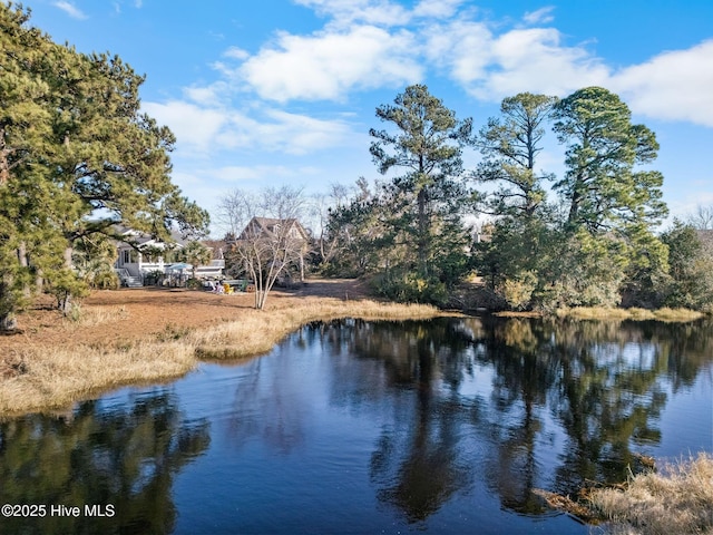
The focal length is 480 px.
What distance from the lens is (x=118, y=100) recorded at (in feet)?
78.7

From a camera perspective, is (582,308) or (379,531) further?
(582,308)

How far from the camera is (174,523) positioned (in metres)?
8.39

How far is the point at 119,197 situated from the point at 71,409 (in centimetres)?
1138

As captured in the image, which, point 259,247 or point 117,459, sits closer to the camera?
point 117,459

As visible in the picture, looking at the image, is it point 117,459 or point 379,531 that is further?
point 117,459

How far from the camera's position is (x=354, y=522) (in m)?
8.55

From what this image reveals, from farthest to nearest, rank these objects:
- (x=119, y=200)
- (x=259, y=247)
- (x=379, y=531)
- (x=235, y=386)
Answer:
1. (x=259, y=247)
2. (x=119, y=200)
3. (x=235, y=386)
4. (x=379, y=531)

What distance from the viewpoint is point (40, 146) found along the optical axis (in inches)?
690

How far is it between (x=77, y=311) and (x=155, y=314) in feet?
14.5

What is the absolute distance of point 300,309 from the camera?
32.8m

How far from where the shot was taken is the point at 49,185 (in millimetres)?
17422

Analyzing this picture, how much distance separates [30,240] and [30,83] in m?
5.39

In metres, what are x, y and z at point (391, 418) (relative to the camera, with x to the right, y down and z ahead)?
(1.00, 4.31, 13.70)

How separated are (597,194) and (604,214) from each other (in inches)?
61.7

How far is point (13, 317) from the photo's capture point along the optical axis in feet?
60.2

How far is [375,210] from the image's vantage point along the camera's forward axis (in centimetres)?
3984

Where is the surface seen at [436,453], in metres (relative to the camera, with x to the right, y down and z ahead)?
(1.88, 4.37, 11.30)

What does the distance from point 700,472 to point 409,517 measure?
585 cm

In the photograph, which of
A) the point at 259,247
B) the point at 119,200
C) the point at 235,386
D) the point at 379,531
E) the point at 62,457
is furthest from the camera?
the point at 259,247

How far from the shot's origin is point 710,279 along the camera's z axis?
1455 inches

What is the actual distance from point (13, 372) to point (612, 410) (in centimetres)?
1828

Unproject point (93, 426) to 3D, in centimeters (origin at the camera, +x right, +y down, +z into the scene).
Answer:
(-670, 403, 1220)
